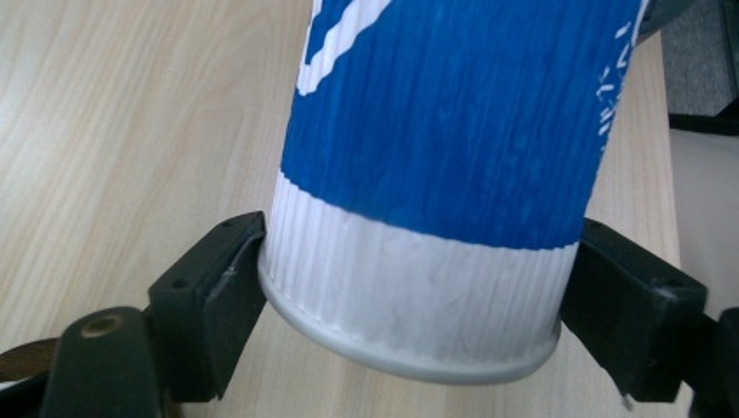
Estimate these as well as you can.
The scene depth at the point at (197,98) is 0.211 m.
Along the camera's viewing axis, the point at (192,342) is 0.065 m out.
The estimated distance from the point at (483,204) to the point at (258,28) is 0.213 m.
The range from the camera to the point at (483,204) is 0.062 m.
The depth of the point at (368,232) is 0.064 m.
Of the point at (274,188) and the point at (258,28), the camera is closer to the point at (274,188).
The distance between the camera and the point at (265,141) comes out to 0.203 m.
